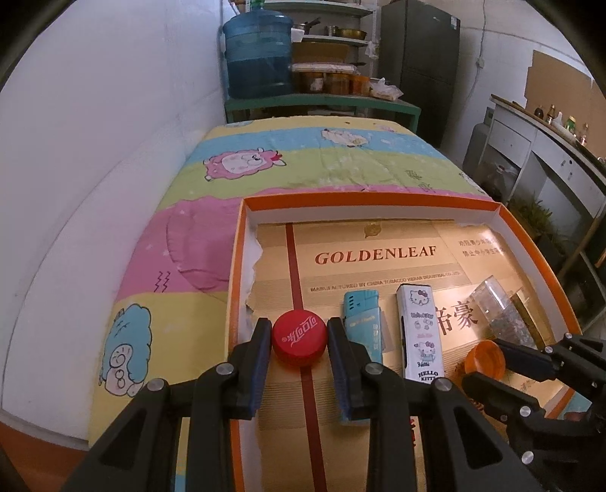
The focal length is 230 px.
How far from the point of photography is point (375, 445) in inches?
1.85

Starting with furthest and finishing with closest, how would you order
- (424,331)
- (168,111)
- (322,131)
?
(322,131) → (168,111) → (424,331)

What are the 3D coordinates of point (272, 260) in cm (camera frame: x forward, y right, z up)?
(17.9, -2.1, 0.4)

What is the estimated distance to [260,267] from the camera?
17.4 cm

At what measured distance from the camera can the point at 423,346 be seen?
11.8cm

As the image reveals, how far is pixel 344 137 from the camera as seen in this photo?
379mm

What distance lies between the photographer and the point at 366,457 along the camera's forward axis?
0.291 feet

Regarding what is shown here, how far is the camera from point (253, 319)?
0.145 meters

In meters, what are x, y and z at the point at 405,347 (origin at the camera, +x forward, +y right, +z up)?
(0.121, 0.062, -0.048)

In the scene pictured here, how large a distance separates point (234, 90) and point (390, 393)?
99.2 cm

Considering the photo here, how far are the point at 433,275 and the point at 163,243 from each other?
24.5cm

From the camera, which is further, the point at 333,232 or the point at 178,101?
the point at 178,101

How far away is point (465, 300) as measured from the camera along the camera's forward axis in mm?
149

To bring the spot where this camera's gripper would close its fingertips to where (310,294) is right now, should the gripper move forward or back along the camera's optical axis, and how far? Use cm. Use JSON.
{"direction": "forward", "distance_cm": 2.8}

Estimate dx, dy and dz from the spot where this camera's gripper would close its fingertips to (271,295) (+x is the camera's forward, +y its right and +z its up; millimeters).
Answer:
(27, -19, 14)

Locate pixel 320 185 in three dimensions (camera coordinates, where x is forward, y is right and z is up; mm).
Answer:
(256, 24, 92)

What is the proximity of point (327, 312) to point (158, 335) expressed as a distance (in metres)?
0.119

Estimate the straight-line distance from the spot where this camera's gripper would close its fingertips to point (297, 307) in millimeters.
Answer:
21

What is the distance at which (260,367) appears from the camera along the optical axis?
0.085 meters

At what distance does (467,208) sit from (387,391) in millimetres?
235

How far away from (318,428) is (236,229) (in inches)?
5.31

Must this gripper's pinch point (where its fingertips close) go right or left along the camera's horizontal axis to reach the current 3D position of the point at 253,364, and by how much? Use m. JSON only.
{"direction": "left", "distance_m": 0.017}

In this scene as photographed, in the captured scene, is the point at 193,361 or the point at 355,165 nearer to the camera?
the point at 193,361

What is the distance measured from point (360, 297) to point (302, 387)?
6.4 centimetres

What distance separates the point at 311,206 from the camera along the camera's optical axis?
19.4 centimetres

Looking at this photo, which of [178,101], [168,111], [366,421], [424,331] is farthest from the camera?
[178,101]

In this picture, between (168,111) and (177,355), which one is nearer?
(177,355)
